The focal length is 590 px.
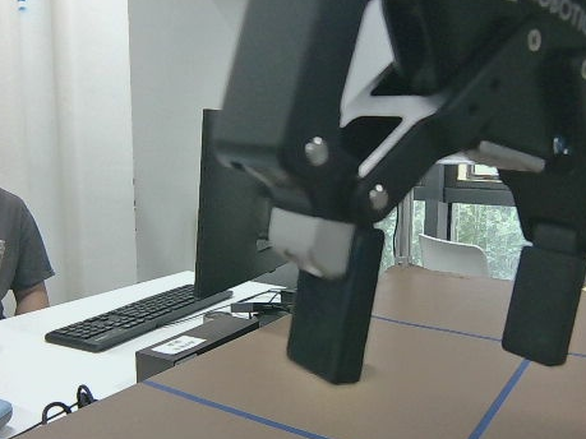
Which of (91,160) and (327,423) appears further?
(91,160)

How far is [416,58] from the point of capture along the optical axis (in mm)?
152

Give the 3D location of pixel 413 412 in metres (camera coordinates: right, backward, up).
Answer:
(0.136, -0.661, -0.220)

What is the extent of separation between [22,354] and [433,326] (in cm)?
75.0

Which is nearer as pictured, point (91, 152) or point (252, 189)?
point (252, 189)

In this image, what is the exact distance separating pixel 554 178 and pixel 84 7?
8.089 feet

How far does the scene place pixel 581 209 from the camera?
7.25 inches

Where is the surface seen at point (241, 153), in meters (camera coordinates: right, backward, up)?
(-0.011, -0.135, 0.015)

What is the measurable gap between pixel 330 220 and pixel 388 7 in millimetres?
56

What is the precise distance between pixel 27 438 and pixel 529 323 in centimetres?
57.4

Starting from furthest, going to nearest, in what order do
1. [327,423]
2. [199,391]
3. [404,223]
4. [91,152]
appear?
[91,152] → [404,223] → [199,391] → [327,423]

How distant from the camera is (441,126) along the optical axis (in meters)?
0.144

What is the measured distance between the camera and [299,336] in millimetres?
157

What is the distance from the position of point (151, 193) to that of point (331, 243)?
2.347m

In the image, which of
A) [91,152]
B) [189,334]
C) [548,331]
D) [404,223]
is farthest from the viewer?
[91,152]

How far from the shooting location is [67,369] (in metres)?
1.053

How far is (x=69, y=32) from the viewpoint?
2393mm

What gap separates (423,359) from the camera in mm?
821

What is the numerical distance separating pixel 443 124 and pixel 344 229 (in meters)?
0.036

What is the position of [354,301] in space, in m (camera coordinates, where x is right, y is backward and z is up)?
(0.015, -0.145, -0.020)

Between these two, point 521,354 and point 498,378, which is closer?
point 521,354

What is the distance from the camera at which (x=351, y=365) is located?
14.9 cm

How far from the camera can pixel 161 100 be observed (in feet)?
7.986
